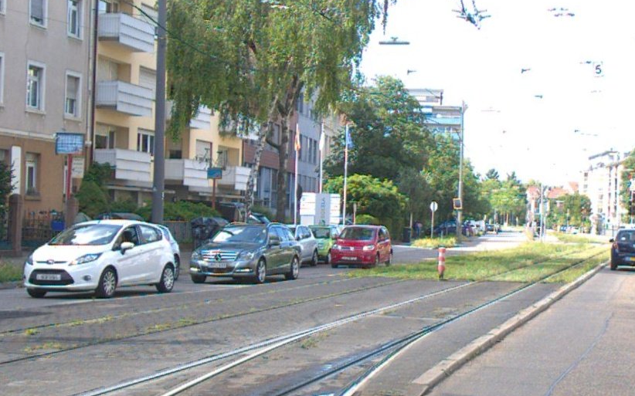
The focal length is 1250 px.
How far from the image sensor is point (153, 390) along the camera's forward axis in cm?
1093

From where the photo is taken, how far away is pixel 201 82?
43.1 meters

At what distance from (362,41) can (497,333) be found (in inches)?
1265

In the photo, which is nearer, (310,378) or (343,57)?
(310,378)

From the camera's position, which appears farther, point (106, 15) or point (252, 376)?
point (106, 15)

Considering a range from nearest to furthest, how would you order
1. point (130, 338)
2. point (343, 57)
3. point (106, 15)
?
point (130, 338) → point (343, 57) → point (106, 15)

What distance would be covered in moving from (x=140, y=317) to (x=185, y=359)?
16.4 ft

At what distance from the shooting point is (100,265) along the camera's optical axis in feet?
77.2

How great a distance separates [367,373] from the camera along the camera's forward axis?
1249 cm

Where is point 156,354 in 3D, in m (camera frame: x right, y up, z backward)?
(-1.71, -1.60, -13.36)

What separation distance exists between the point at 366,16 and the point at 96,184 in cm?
1205

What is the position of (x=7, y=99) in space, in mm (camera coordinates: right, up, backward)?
(-11648, 3532, -47276)

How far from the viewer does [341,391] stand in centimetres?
1102

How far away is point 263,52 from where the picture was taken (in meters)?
43.8

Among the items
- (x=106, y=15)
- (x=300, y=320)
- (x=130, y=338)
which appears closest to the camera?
(x=130, y=338)

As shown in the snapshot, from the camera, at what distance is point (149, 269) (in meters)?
25.3

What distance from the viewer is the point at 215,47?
141 feet

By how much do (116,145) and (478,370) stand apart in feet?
154

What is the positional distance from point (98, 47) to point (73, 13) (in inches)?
81.3

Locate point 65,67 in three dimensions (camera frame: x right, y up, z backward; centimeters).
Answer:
(-1038, 513, -5185)

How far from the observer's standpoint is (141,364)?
41.1ft

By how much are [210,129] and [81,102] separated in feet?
41.7

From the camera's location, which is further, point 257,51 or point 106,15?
point 106,15
